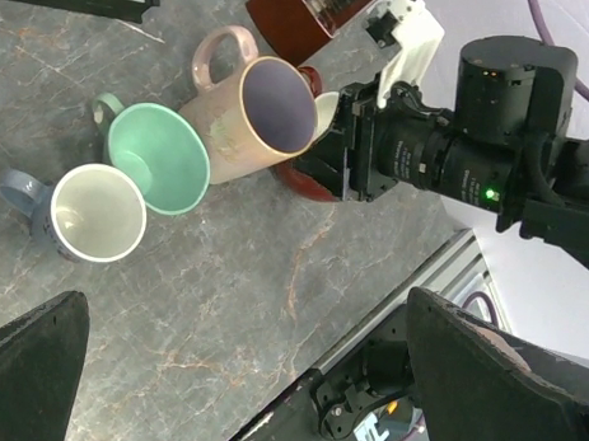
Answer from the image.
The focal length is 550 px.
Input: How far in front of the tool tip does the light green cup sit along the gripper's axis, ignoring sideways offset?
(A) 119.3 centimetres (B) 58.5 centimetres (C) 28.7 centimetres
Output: (C)
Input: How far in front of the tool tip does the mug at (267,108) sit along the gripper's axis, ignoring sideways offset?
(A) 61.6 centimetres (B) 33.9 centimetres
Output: (B)
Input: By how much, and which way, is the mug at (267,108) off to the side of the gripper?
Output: right 1.9 centimetres
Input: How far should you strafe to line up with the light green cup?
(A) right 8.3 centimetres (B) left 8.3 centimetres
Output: (B)
